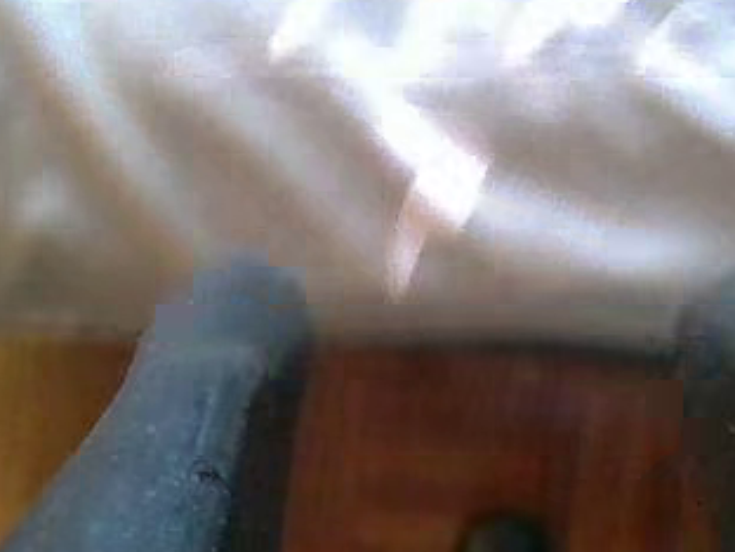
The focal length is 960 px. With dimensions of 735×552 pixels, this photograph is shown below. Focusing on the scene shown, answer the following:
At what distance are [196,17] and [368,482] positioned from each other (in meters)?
0.504

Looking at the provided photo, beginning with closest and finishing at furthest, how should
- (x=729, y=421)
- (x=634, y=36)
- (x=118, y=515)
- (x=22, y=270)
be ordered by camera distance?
(x=118, y=515)
(x=729, y=421)
(x=634, y=36)
(x=22, y=270)

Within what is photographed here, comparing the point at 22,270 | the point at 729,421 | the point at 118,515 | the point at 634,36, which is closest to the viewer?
the point at 118,515

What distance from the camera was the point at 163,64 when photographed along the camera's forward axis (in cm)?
24.3

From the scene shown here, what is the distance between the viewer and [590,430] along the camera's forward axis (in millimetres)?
676

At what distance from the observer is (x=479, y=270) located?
257mm

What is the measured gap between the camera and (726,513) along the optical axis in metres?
0.091

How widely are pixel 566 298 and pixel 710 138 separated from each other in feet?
0.190

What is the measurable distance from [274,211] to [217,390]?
186 millimetres

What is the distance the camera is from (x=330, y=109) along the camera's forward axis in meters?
0.244

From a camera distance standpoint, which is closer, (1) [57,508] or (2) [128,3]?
(1) [57,508]

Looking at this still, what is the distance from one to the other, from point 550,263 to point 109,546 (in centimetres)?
20.8

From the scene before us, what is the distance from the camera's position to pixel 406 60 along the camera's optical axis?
242 millimetres

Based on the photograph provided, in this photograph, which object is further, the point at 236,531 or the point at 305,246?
the point at 305,246

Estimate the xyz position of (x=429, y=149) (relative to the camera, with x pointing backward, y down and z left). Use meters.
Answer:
(-0.246, -0.033, -0.017)

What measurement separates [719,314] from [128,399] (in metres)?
0.057

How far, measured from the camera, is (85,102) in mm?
246

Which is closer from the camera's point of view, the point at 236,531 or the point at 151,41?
the point at 236,531

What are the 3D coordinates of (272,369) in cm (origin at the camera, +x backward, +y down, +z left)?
(-7.9, 0.8, 0.8)

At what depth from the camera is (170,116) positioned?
24.6cm

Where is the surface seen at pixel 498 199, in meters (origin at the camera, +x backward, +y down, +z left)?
(-0.249, -0.020, -0.035)

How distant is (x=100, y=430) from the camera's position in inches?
2.76
